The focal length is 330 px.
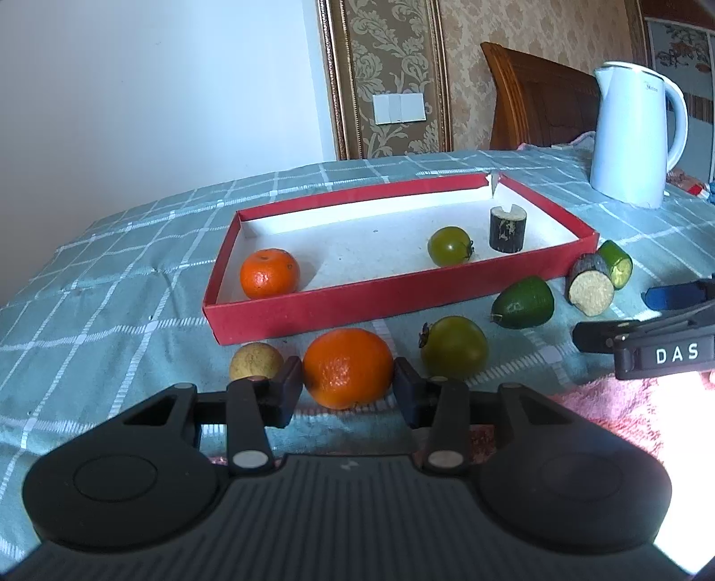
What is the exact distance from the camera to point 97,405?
16.4cm

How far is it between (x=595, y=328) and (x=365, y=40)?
2.972 feet

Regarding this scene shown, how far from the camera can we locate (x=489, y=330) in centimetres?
19.7

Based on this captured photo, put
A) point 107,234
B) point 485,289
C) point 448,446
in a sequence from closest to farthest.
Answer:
point 448,446, point 485,289, point 107,234

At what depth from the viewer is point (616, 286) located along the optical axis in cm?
20.6

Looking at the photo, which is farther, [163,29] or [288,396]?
[163,29]

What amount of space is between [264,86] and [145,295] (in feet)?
2.413

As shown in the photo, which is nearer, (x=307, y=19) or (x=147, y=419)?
(x=147, y=419)

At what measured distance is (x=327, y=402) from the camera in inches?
5.48

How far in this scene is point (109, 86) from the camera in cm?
59.0

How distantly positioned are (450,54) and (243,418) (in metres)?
1.205

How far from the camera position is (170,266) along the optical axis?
13.04 inches

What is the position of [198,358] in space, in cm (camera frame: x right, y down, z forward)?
(-10.0, 5.0, 20.3)

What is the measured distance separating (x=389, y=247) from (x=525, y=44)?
1379mm

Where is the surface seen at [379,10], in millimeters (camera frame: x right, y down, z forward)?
(87, -764, 701)

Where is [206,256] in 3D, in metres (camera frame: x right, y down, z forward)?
(-0.155, -0.029, 0.341)

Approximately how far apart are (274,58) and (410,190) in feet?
2.255

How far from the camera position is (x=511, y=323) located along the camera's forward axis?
18.8cm

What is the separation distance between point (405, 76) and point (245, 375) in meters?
0.955

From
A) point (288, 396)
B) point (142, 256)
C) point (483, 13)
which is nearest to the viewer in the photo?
point (288, 396)

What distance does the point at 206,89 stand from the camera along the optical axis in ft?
2.347

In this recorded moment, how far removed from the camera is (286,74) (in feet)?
2.554

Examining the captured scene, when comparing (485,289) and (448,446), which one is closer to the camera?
(448,446)
